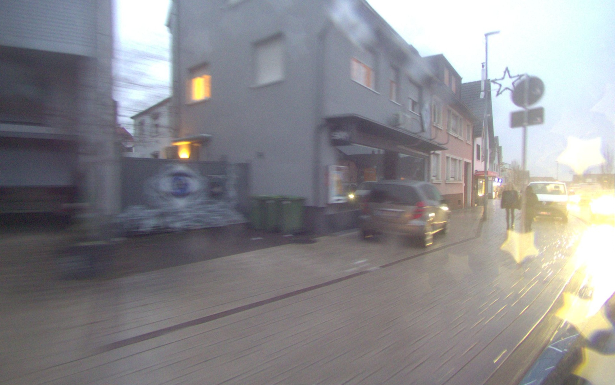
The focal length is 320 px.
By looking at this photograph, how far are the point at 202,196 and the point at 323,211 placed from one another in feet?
12.2

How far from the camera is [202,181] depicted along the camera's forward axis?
382 inches

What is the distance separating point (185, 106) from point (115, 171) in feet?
14.2

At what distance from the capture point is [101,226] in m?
5.63

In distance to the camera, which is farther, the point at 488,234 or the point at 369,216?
the point at 488,234

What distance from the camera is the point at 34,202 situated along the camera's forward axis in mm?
8003

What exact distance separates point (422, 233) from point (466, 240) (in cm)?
206

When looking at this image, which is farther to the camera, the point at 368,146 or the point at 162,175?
the point at 368,146

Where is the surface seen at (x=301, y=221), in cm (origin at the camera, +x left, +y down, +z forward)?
(6, 91, 911)

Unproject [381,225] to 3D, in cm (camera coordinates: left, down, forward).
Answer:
(-191, 86, 781)

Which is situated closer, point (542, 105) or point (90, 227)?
point (90, 227)

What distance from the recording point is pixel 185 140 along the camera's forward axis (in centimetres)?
1282

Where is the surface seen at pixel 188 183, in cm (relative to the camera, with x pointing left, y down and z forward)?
(341, -14, 940)

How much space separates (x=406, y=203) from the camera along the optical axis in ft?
25.1

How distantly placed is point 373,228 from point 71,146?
6382 millimetres

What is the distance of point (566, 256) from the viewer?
6.99 m

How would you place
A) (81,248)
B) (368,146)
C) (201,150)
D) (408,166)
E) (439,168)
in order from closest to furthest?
1. (81,248)
2. (368,146)
3. (201,150)
4. (408,166)
5. (439,168)

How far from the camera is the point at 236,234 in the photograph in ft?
29.1

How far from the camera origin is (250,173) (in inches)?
427

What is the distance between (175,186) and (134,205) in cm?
118

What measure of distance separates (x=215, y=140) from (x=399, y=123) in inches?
264

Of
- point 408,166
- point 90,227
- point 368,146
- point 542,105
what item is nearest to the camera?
point 90,227

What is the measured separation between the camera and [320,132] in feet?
29.5
